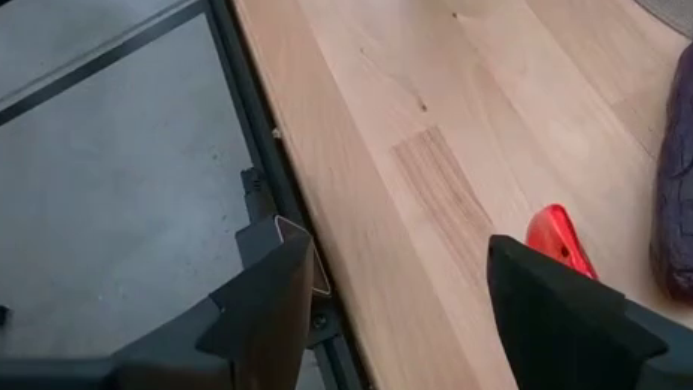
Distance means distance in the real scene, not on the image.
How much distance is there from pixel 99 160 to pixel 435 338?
62.52 inches

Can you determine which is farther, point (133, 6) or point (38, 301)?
point (133, 6)

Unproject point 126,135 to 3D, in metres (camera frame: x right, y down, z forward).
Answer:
(-0.719, -0.196, 1.598)

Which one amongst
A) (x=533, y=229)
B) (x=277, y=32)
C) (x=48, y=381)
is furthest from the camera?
(x=277, y=32)

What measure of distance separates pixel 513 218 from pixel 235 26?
27.6 centimetres

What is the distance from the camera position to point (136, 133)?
1583 mm

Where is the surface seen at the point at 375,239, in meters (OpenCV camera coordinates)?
(0.018, 0.027, 0.300)

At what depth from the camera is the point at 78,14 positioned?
1925mm

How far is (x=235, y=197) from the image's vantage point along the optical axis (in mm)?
1377

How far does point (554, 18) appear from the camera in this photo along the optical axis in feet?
1.03

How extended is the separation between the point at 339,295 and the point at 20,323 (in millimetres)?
1530

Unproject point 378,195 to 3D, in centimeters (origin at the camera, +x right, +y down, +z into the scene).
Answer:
(2.1, 0.0, 31.1)

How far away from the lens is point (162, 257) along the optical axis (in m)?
1.39

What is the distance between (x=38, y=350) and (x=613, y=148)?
1.58m

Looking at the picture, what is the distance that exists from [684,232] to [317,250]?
0.650ft

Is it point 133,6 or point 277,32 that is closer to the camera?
point 277,32

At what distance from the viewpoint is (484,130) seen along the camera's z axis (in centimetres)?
30.3

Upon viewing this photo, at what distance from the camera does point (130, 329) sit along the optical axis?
52.48 inches

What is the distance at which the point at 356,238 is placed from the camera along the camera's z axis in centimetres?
30.5

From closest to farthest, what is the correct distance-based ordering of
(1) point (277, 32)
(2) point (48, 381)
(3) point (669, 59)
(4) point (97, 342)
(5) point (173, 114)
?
(2) point (48, 381), (3) point (669, 59), (1) point (277, 32), (4) point (97, 342), (5) point (173, 114)

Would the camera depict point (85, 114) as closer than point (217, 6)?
No

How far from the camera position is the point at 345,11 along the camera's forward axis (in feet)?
1.22

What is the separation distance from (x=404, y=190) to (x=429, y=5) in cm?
14.5
